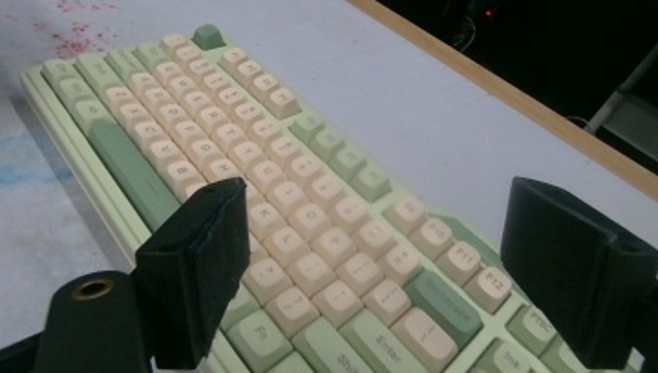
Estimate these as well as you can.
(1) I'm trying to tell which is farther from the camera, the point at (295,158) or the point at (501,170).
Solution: The point at (501,170)
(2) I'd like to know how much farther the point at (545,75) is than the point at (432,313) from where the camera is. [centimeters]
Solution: About 138.3 centimetres
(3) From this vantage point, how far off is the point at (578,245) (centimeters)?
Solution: About 7.4 centimetres
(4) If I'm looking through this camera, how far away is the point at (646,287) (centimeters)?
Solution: About 6.6 centimetres
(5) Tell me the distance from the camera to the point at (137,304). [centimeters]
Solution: About 6.4 centimetres
